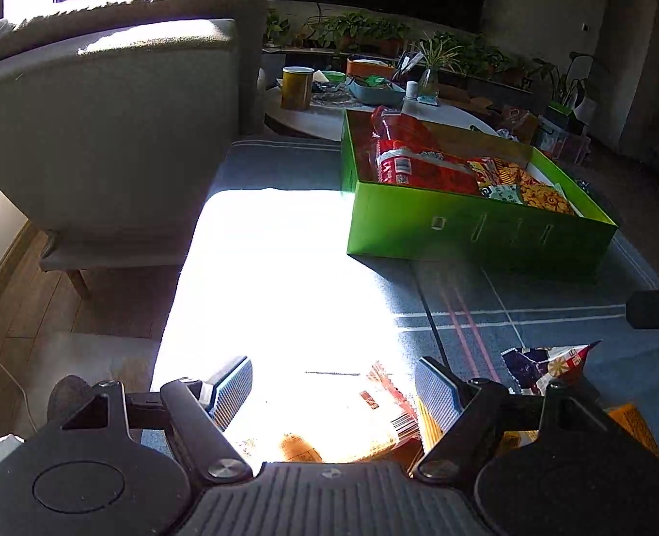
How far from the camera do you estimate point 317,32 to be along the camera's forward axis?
6.880ft

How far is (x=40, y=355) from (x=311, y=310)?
2.815ft

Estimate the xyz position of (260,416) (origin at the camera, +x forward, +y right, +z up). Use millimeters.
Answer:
(184, -38, -81)

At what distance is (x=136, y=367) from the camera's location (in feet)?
2.34

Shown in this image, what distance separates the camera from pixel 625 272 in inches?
13.48

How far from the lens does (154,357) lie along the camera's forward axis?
744mm

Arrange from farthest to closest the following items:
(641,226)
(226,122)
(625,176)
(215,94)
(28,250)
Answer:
(625,176) > (641,226) > (28,250) > (226,122) > (215,94)

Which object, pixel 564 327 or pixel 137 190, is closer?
pixel 564 327

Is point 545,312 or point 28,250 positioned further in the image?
point 28,250

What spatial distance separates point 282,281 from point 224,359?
8.0 centimetres

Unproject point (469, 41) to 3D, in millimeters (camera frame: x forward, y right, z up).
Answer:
(2231, 1057, 1732)

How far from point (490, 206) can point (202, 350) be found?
9.41 inches

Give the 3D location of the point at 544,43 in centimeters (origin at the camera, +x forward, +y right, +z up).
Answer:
(231.0, 186.9, 197.3)

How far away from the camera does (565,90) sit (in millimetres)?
2403

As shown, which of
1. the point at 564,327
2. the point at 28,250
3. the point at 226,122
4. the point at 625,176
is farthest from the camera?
the point at 625,176

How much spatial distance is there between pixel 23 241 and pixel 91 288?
0.44m

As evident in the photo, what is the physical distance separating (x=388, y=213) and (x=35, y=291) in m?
1.10

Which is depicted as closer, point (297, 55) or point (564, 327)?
point (564, 327)

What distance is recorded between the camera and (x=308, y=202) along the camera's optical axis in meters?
0.36

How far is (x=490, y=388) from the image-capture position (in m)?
0.09

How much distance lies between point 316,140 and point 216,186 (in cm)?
18.4

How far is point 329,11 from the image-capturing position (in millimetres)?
2042

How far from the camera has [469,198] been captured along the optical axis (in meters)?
0.27
